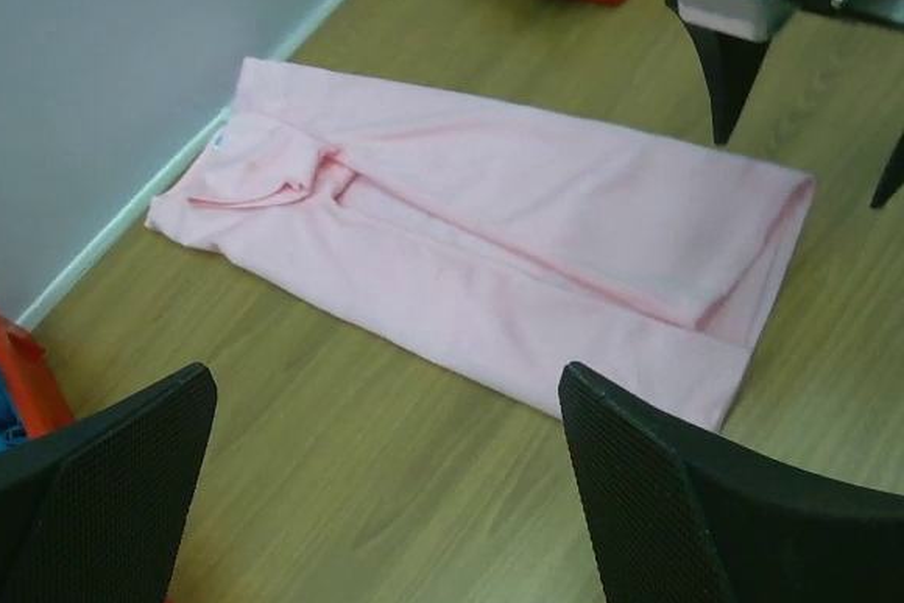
<question>Give the distance from the end effector fingertips to the pink cloth @ [515, 242].</question>
<answer>13.3 in.</answer>
